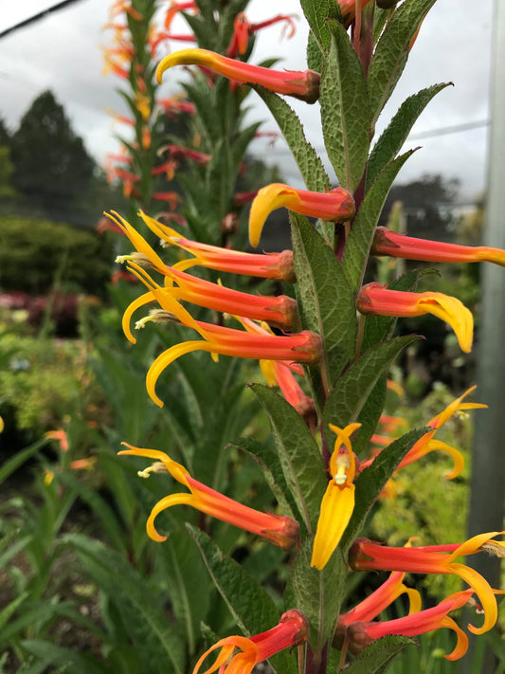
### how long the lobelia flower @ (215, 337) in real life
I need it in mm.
Estimated 40 millimeters.

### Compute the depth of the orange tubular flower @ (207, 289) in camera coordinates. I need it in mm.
Its depth is about 156 millimeters.

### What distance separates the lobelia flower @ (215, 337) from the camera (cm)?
Approximately 15.4 centimeters.

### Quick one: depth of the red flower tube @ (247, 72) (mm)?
164 millimeters or so.

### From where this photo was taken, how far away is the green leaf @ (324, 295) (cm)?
About 15.2 centimeters.

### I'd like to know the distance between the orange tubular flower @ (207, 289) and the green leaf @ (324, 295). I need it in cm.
Around 2.4 centimeters, point to point.

